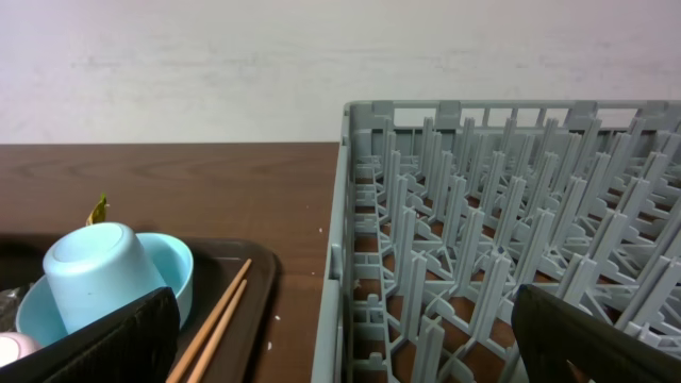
Seen through the front of a slide of this image, which side holds the light-blue cup, left or right?
Answer: left
The light-blue cup lands on which side, left or right, if the image is flipped side-to-side?
Answer: right
